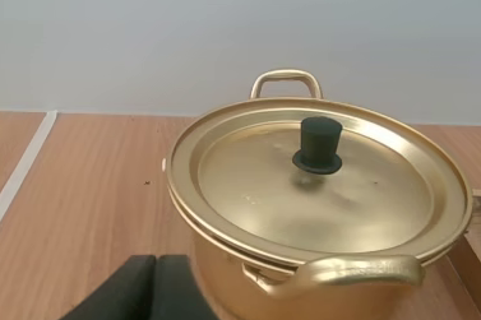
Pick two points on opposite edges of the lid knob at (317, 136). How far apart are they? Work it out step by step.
True size ≈ 3.2 cm
Opposite edges: (316, 173), (318, 116)
Apparent size = √((318 − 316)² + (173 − 116)²) = 57 px
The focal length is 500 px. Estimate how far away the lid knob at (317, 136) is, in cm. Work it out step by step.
Distance = focal length × true size / apparent size = 500 × 3.2 / 57 = 28.1 cm
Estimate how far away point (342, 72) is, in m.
0.48
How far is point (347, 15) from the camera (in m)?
0.45
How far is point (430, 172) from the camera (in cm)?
29.5
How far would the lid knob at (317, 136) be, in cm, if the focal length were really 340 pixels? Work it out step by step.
Distance = focal length × true size / apparent size = 340 × 3.2 / 57 = 19.1 cm
